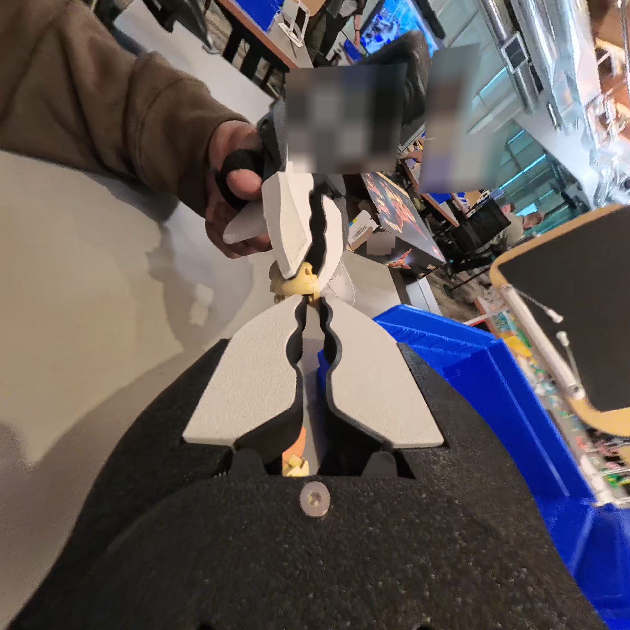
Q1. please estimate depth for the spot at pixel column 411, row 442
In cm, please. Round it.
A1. It's 6 cm away.

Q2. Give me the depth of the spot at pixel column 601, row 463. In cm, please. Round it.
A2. The depth is 144 cm.

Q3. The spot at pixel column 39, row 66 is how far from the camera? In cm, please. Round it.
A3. It's roughly 18 cm from the lens.

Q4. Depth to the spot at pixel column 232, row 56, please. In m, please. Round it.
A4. I'd say 1.94 m.

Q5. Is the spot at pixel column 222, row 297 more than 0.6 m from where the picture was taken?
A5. no

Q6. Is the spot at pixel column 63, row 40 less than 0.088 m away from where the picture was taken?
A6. no

